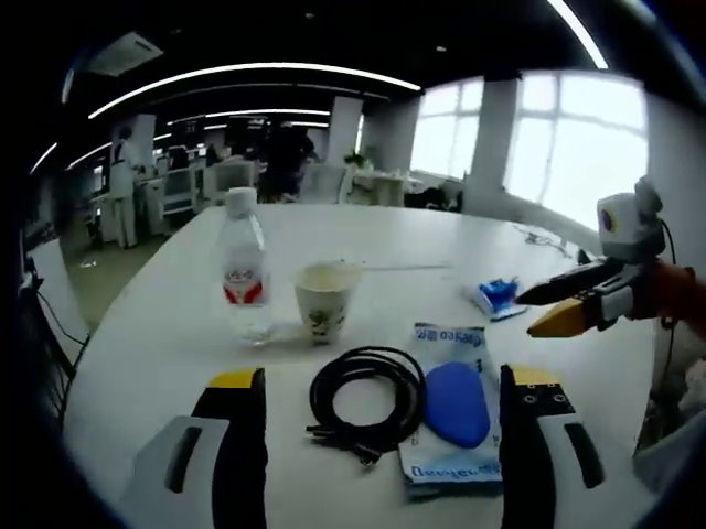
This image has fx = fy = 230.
distance camera the spot at (541,303)
Give it in mm. Digits only.
216

How far is the paper cup at pixel (325,299) to the spot at (524,132) in mm? Digits only.
3018

Say how much deeper the small blue packet at pixel (499,295) sits than the paper cup at pixel (325,299). Give it in mm. Digits only.
163

The spot at (524,132) — depth in mm? Digits only.
2001

Range to the spot at (384,179) in mm? Digits only.
3373

Which of the two, the spot at (521,219) or the spot at (327,250), is further from the camera?
spot at (521,219)

